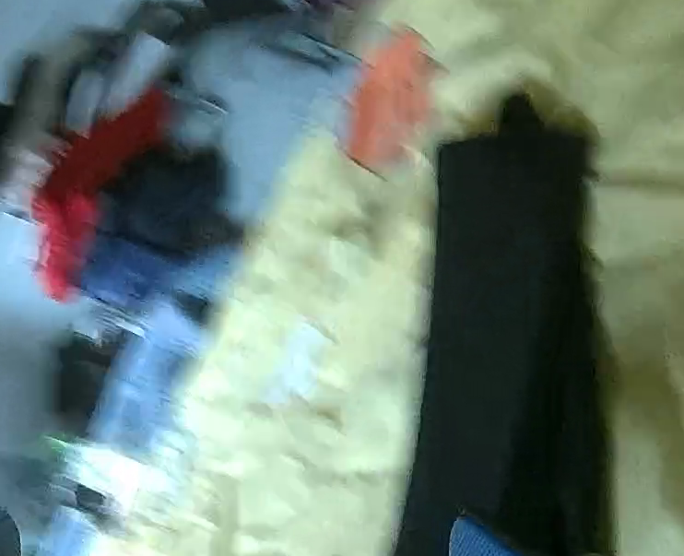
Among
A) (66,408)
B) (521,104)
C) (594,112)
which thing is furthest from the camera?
(66,408)

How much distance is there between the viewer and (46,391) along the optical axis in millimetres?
2878

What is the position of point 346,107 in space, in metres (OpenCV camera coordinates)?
(0.004, -0.102, 0.404)

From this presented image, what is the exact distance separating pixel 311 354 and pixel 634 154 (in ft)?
0.669

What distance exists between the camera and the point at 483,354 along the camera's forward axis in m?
0.188

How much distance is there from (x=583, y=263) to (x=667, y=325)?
0.035 m

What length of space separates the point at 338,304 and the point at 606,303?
0.172 m

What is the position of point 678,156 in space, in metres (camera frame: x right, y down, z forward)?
(0.077, -0.029, 0.142)

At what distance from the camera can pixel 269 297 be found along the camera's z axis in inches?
16.99

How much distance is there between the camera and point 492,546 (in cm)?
10.6

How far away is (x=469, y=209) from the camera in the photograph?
0.218 m

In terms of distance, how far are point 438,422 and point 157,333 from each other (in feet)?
2.824

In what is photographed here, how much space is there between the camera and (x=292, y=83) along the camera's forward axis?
168.1 centimetres

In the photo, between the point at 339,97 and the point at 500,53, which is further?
the point at 339,97

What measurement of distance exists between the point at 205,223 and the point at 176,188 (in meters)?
0.118

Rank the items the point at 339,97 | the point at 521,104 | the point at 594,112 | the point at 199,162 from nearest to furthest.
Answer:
the point at 594,112 < the point at 521,104 < the point at 339,97 < the point at 199,162

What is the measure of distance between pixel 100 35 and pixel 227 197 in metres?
0.758

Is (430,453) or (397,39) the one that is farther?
(397,39)

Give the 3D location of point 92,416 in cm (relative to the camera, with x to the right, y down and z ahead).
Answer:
(-97.5, 53.6, 255.0)

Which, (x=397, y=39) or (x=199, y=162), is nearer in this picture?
(x=397, y=39)

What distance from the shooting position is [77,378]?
2.707 metres

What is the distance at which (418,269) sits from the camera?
24.9cm

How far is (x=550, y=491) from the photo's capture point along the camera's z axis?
142 millimetres
